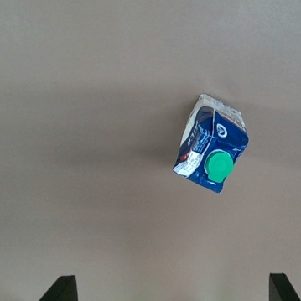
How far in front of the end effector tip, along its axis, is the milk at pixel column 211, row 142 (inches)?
8.3 inches
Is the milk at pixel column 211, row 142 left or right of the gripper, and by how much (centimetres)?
Right by 3.2 centimetres
